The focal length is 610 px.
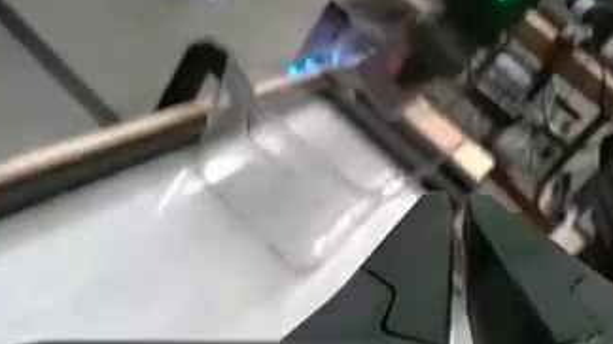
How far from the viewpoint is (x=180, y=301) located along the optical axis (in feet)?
1.461

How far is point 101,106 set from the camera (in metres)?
1.881

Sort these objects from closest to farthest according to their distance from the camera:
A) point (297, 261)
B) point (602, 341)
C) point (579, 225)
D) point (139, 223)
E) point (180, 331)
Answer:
point (602, 341) < point (180, 331) < point (139, 223) < point (297, 261) < point (579, 225)

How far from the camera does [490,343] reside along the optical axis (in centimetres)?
8.1

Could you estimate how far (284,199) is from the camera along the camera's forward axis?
561 millimetres

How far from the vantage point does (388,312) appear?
2.54 inches

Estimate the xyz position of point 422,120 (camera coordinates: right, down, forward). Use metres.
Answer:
(0.146, -0.065, 0.749)

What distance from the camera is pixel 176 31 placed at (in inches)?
92.23

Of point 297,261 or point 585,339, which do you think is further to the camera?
point 297,261

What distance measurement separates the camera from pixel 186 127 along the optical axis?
55.6 centimetres

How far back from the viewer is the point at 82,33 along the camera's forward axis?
81.84 inches

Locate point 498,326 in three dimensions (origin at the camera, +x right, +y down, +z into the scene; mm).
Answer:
(25, 20, 77)

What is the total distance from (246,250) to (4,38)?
5.495 feet

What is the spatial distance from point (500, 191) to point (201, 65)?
322mm

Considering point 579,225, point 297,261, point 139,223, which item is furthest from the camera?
point 579,225

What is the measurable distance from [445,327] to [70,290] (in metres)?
0.392

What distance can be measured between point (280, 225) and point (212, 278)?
8.6cm

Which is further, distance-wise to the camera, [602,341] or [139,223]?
[139,223]

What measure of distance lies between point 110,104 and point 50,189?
1519 mm

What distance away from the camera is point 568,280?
69mm

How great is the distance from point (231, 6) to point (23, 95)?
112.1cm

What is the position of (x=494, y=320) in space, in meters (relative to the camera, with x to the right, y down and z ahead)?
(0.025, 0.019, 0.079)

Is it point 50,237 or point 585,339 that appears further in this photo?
point 50,237
